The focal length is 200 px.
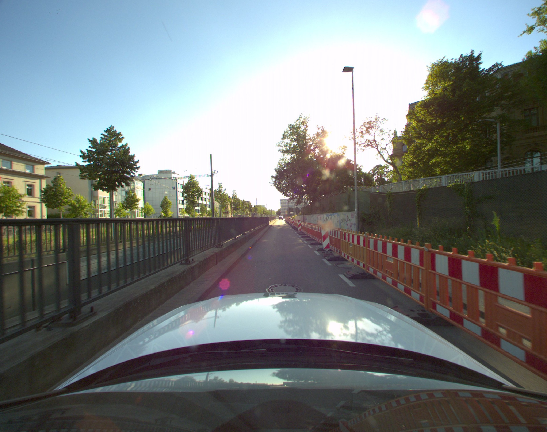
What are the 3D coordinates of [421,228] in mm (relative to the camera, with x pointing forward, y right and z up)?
(7556, 5339, -488)

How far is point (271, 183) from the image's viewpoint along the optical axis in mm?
47206

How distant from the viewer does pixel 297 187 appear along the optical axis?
1628 inches

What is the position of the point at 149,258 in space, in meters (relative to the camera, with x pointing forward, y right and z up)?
(3.26, -2.04, -0.69)

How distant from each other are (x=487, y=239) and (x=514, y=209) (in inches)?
51.5

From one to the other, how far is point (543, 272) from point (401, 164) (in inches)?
906

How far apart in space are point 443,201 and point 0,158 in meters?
53.7

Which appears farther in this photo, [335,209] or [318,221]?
[318,221]

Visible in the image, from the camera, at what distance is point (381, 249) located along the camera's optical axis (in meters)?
4.51

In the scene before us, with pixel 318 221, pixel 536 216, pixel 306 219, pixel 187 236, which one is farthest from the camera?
pixel 306 219

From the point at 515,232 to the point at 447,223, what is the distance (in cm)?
179

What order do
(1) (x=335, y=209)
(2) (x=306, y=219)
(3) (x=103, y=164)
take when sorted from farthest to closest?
(2) (x=306, y=219) > (1) (x=335, y=209) > (3) (x=103, y=164)

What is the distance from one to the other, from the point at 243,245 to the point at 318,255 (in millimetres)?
3848

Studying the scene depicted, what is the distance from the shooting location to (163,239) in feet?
12.0

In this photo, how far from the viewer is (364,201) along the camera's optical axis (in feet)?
50.3

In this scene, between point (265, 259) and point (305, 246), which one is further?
point (305, 246)

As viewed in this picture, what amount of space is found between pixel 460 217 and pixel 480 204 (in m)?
0.84

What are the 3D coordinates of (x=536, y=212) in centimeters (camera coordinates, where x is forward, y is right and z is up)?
(500, 634, 5)

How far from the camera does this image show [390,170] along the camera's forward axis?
27.9 metres

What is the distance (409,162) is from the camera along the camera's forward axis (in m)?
22.4

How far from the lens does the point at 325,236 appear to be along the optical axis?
8.33 metres

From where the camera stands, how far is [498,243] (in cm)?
506

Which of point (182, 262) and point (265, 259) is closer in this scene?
point (182, 262)
